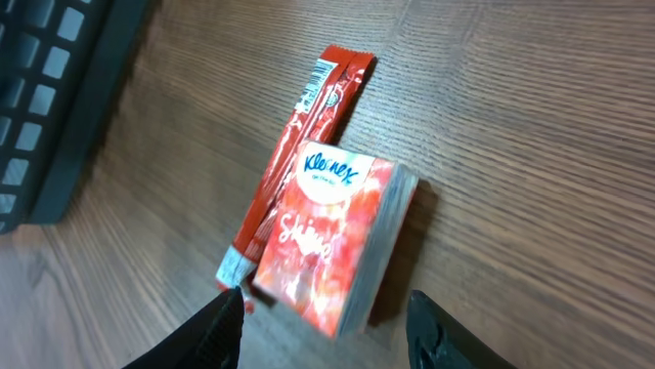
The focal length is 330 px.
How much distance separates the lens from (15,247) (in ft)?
1.388

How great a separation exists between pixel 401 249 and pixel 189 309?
15.2cm

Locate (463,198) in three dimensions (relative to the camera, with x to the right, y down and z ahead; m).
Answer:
(0.058, 0.006, 0.138)

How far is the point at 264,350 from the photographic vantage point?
0.591 feet

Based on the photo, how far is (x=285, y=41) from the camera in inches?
8.41

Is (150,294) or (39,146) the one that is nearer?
(150,294)

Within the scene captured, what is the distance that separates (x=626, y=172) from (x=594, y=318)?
5.0 cm

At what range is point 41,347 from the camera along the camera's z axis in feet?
1.093

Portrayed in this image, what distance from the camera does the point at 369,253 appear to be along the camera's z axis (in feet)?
0.429

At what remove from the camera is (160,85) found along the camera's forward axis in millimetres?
290

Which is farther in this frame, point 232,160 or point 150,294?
point 150,294

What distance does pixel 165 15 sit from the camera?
0.309 meters

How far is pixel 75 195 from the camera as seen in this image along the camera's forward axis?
348 mm

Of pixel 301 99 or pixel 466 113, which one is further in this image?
pixel 301 99

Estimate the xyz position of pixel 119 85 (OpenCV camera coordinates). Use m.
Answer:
(-0.209, -0.100, 0.336)

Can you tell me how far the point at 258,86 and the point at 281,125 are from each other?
0.126 ft

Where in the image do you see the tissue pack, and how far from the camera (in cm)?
(333, 241), 13.4 cm
